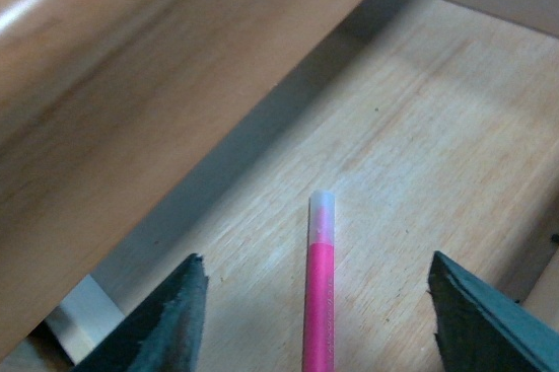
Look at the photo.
Operator: You're looking through the wrist camera. How would you move to aim straight at the pink marker located at (319,296)? Reply in plain English.
Robot: The lateral and vertical move bringing the gripper in line with the pink marker located at (319,296) is 18 mm to the right and 102 mm down.
Operator: would 60 mm of forward travel leave the gripper short of the pink marker located at (319,296)
Robot: yes
